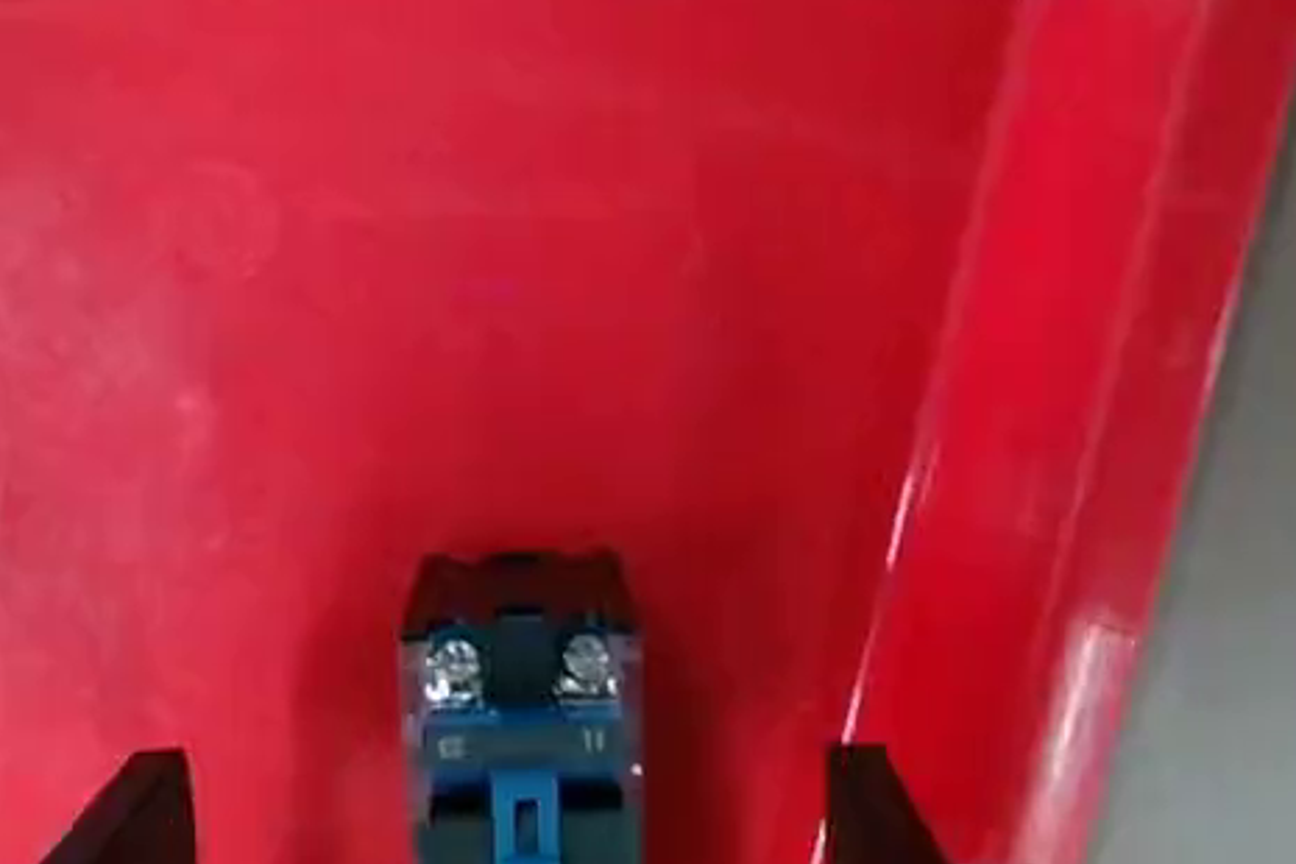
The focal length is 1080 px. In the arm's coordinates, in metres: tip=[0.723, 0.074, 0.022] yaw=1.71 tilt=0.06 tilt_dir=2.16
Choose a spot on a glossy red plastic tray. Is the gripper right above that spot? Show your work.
Glossy red plastic tray: pixel (104, 124)
Spot straight below the gripper: (518, 756)
Gap right in the picture ≈ -0.058 m
Gap up in the picture ≈ 0.092 m
Picture right, in the arm's axes = (cos(yaw), sin(yaw)) = (cos(1.71), sin(1.71)) = (-0.139, 0.990)
Picture up, in the arm's axes = (-sin(yaw), cos(yaw)) = (-0.990, -0.139)
Move = gap right × picture right + gap up × picture up = -0.058 × (-0.139, 0.990) + 0.092 × (-0.990, -0.139) = (-0.083, -0.070) m
New position = tip + move = (0.723, 0.074) + (-0.083, -0.070) = (0.640, 0.004) m
Length of the move = √((-0.083)² + (-0.070)²) = 0.109 m
Lined up (within 0.02 m)? 0.109 ≥ 0.02, so no
